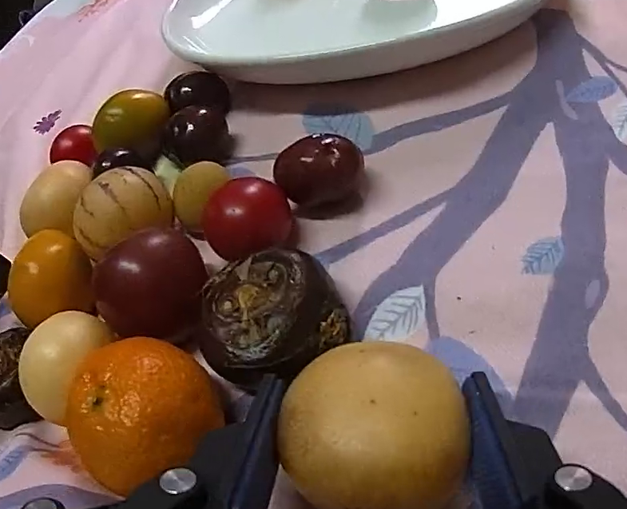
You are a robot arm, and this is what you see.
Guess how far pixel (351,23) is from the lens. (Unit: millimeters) About 263 mm.
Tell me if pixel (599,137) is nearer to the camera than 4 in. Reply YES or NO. NO
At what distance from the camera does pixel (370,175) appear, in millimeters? Roughly 190 mm.
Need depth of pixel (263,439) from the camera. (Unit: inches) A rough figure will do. The depth is 4 in.
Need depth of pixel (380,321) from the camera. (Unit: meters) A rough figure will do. The depth is 0.15 m.
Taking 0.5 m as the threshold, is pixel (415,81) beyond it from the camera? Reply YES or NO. NO
